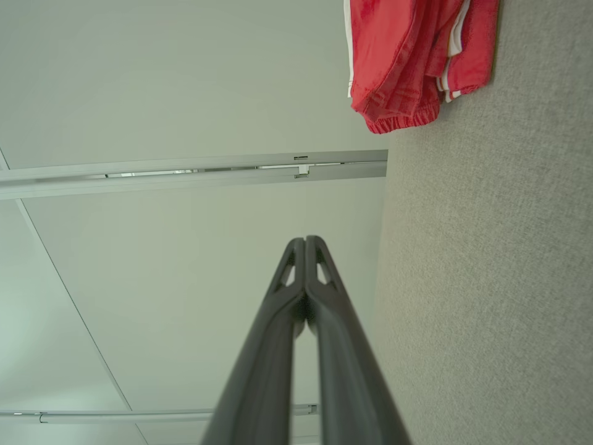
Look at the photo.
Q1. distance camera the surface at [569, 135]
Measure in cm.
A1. 11.9 centimetres

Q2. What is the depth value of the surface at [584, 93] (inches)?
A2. 4.4 inches

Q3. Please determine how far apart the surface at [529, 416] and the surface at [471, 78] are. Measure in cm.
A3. 18.4 centimetres

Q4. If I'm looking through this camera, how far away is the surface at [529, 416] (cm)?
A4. 15.4 centimetres

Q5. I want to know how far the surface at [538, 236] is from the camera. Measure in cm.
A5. 13.8 centimetres

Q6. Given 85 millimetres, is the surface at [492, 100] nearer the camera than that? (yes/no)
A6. No

